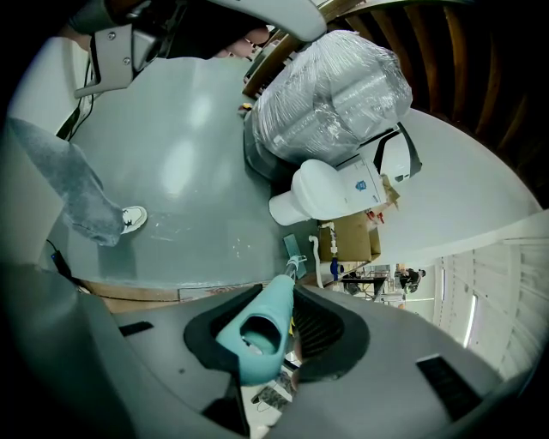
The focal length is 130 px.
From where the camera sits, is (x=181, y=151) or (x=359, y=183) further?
(x=359, y=183)

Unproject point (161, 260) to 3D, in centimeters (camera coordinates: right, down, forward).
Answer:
(-63.7, 22.6, 57.2)

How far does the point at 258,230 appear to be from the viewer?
3.367 ft

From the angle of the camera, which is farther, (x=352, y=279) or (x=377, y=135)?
(x=352, y=279)

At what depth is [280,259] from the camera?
3.609ft

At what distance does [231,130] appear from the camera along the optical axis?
1.068 m

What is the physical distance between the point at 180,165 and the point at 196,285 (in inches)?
31.36

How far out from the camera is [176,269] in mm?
611

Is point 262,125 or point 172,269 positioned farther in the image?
point 262,125

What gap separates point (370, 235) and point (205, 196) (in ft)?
6.477

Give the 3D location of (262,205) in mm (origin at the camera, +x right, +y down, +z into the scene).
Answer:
(-115, -125, 1103)

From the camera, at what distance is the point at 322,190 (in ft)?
2.619

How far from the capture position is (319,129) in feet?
2.372

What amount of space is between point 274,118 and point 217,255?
3.305 ft

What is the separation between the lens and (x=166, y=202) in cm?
64.8

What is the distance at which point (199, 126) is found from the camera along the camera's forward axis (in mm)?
869

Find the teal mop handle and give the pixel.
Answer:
(262, 330)

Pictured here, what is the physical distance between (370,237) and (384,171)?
93.0 cm
